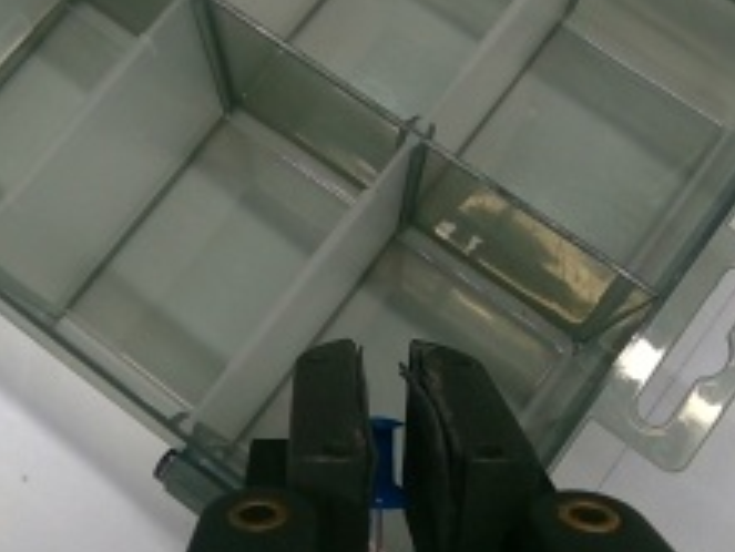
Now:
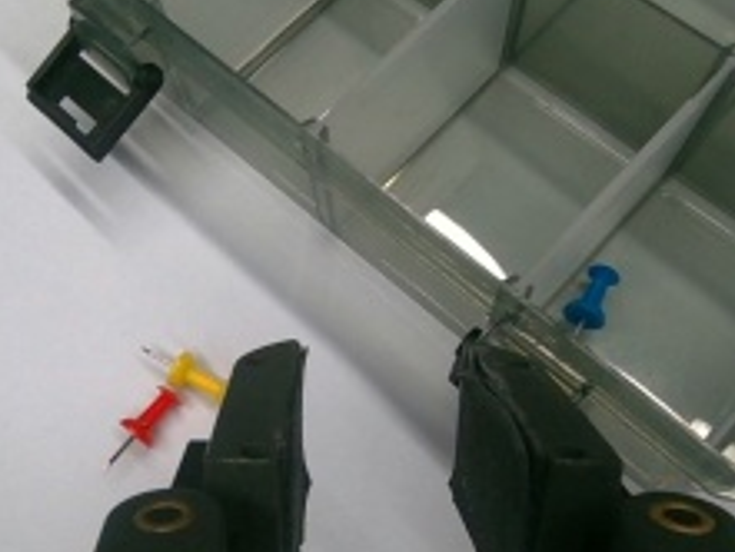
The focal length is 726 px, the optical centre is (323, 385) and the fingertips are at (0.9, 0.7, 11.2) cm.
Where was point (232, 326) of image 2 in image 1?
out of view
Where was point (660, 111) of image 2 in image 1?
[370, 171]
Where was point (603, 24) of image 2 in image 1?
[301, 88]
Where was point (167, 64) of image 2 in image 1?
out of view
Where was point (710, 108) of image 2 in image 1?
[409, 177]
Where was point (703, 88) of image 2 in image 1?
[390, 162]
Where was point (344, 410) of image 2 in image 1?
[86, 514]
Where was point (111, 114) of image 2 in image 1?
out of view
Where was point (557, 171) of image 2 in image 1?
[293, 221]
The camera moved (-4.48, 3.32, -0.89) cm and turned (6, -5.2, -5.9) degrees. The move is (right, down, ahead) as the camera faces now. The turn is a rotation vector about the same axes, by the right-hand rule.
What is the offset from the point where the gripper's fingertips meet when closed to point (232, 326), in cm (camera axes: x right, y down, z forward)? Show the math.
In image 1: out of view, so can't triangulate
Depth by eye ≈ 17.2 cm
Right of the camera = (x − centre x) × depth / focal length = (232 − 323) × 17.2 / 726 = -2.2 cm
Down from the camera = (y − centre y) × depth / focal length = (326 − 385) × 17.2 / 726 = -1.4 cm
From the fingertips = (right, down, depth) − fingertips = (-2.2, -1.4, 17.2) − (0.9, 0.7, 11.2) = (-3.1, -2.1, 6.0) cm
Would the fingertips close on that exact spot? no
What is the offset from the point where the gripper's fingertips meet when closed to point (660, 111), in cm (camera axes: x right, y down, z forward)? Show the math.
In image 1: (370, 171)
Lens distortion: small
Corrected for the turn = (370, 171) rotated by (-6, 5.2, 5.9) degrees = (452, 259)
Disparity in x = 452 − 660 = -208 px
Pixels from centre = 452 − 323 = 129 px
Depth = (focal length × move right − pixels from centre × move ahead) / disparity = (726 × (-4.48) − 129 × (-0.89)) / (-208) = (-3252.48 − (-114.81)) / (-208) = -3137.67 / (-208) = 15.1 cm
Right of the camera = (x − centre x) × depth / focal length = (660 − 323) × 15.1 / 726 = 7.0 cm
Down from the camera = (y − centre y) × depth / focal length = (111 − 385) × 15.1 / 726 = -5.7 cm
From the fingertips = (right, down, depth) − fingertips = (7.0, -5.7, 15.1) − (0.9, 0.7, 11.2) = (6.1, -6.4, 3.9) cm
Would the fingertips close on that exact spot? no
